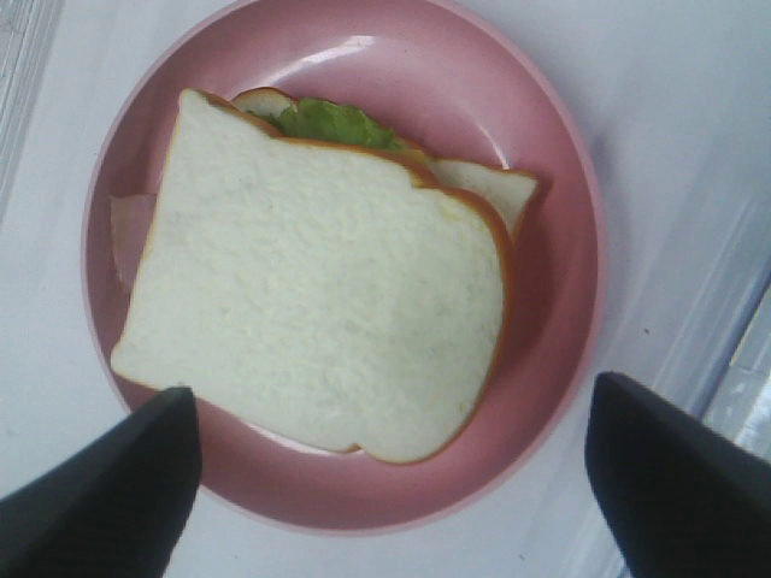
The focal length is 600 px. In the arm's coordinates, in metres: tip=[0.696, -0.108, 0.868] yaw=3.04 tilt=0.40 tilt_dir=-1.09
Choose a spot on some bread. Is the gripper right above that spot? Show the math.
Bread: pixel (322, 289)
Going straight down, the gripper lands at: (432, 358)
Gap right in the image ~ -0.037 m
Gap up in the image ~ 0.021 m
Image right, in the arm's axes = (cos(yaw), sin(yaw)) = (cos(3.04), sin(3.04)) = (-0.995, 0.101)
Image up, in the arm's axes = (-sin(yaw), cos(yaw)) = (-0.101, -0.995)
Move = gap right * image right + gap up * image up = -0.037 * (-0.995, 0.101) + 0.021 * (-0.101, -0.995) = (0.035, -0.025) m
Goal = tip + move = (0.696, -0.108) + (0.035, -0.025) = (0.731, -0.133) m
Distance to move = sqrt(0.035**2 + (-0.025)**2) = 0.043 m
Lined up (within 0.02 m)? 0.043 >= 0.02, so no
